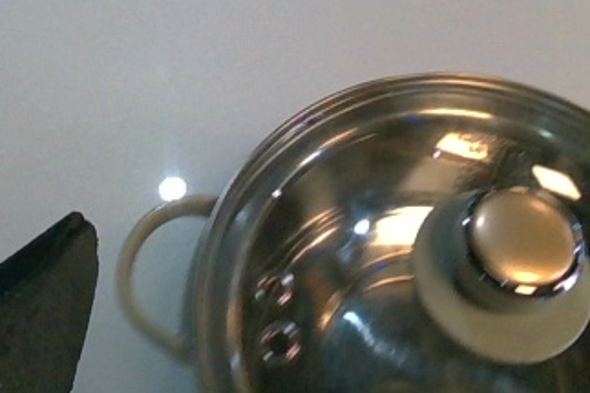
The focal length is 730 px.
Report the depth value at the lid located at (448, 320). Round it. 27 cm
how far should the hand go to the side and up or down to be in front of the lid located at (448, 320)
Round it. Right 4 cm and down 14 cm
